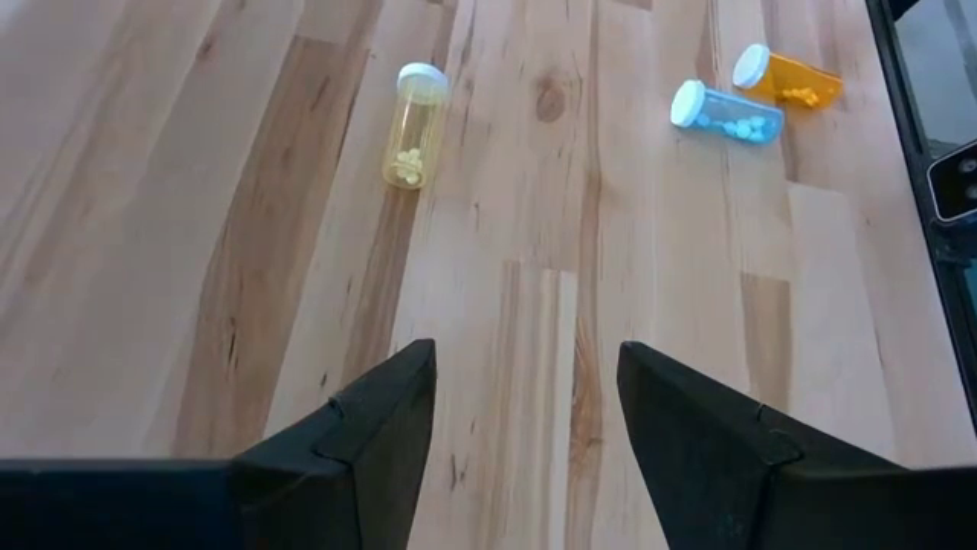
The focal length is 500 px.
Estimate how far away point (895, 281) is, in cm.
29.1
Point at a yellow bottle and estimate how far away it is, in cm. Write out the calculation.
Position in the image: (412, 142)
Edges: (405, 186), (427, 64)
Size in pixels = sqrt((427 - 405)**2 + (186 - 64)**2) = 124 px
True size ~ 6.3 cm
Distance = focal length * true size / size in pixels = 500 * 6.3 / 124 = 25.4 cm
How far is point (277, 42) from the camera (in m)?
0.275
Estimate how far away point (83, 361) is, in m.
0.202
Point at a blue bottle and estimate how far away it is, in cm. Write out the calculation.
Position in the image: (707, 109)
Edges: (673, 98), (779, 134)
Size in pixels = sqrt((779 - 673)**2 + (134 - 98)**2) = 112 px
True size ~ 6.8 cm
Distance = focal length * true size / size in pixels = 500 * 6.8 / 112 = 30.4 cm
